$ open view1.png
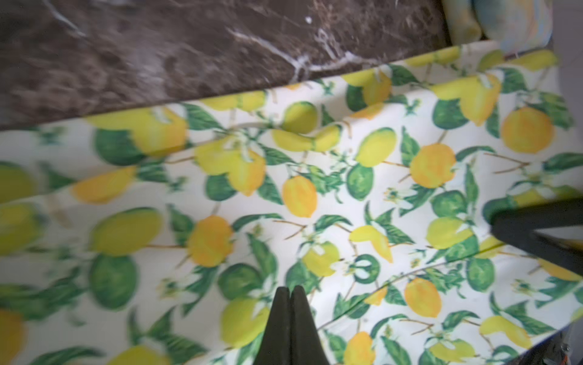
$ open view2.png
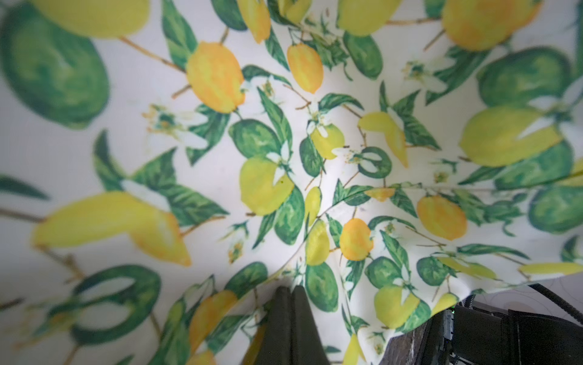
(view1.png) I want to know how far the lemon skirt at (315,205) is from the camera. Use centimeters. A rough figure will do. 12 cm
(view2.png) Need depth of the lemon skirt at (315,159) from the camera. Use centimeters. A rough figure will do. 11 cm
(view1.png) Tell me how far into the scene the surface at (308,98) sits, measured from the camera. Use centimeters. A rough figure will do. 13 cm
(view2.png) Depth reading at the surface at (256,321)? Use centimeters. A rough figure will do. 8 cm
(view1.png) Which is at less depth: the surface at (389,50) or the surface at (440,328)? the surface at (440,328)
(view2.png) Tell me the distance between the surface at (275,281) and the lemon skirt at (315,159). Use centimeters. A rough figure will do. 6 cm
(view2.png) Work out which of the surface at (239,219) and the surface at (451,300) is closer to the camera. the surface at (239,219)
